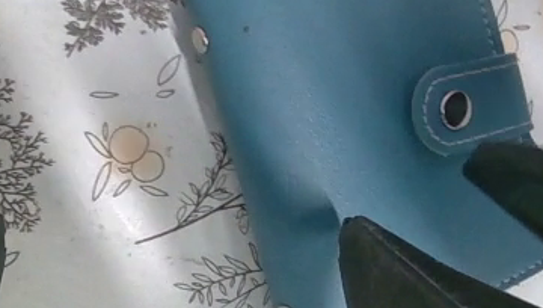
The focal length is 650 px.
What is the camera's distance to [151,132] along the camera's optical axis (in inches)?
6.48

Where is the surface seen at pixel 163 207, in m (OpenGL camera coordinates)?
(-0.028, -0.014, -0.166)

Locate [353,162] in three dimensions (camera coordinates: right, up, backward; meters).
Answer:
(0.019, -0.002, -0.158)

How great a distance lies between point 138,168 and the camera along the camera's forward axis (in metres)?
0.164

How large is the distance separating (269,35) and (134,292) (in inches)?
2.86

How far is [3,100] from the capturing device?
0.151m

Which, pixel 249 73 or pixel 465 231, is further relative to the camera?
pixel 465 231

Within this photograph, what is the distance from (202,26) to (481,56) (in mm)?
72

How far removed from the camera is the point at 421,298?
103 mm

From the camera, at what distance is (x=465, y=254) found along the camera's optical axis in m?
0.172

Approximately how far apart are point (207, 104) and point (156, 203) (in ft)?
0.094

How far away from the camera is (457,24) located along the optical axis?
16.9 centimetres

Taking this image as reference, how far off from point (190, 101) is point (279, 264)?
47mm

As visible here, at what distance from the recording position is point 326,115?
0.155 m

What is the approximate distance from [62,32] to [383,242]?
0.301 ft

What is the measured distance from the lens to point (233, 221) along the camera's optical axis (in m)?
0.173

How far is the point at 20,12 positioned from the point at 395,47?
92 mm

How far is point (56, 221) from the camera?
0.514 feet

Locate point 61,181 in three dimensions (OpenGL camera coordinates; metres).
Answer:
(-0.053, -0.007, -0.157)
